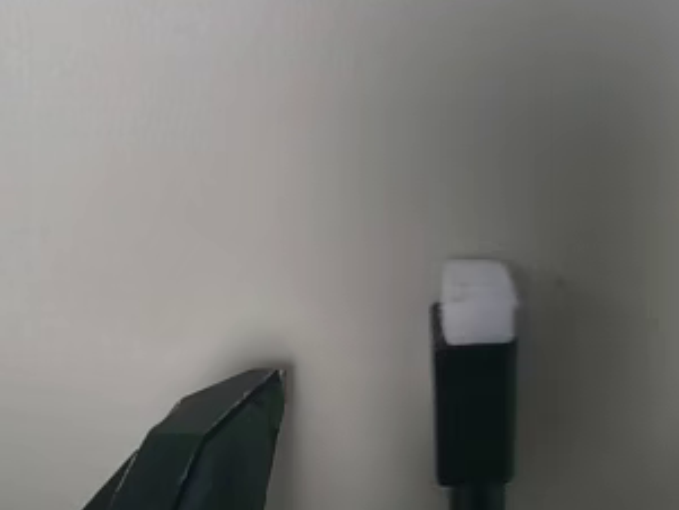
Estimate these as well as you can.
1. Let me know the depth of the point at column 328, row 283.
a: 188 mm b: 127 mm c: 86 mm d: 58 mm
b
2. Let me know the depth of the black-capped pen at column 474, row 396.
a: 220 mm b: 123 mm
b
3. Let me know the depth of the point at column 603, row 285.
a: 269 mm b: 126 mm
b
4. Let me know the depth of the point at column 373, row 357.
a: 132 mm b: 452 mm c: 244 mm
a
